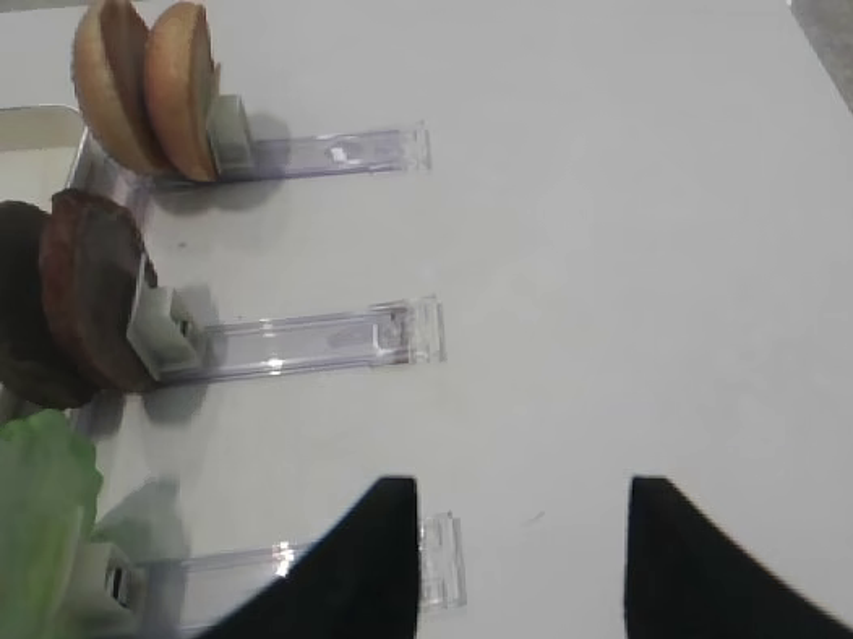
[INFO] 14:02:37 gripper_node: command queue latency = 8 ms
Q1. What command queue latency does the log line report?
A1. 8 ms

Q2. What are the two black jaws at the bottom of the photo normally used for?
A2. Gripping and picking up objects

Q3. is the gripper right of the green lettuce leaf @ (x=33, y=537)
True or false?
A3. True.

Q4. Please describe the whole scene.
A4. A white surface holds three clear plastic rails, with what look like burger ingredients lined up at their left ends: tan bun pieces, brown patties and something green and leafy. Each rail has a small pale block on it next to the food. Two black gripper fingers reach in from the bottom, and most of the right side of the surface is empty.

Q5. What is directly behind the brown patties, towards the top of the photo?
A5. The tan bun pieces are behind the brown patties.

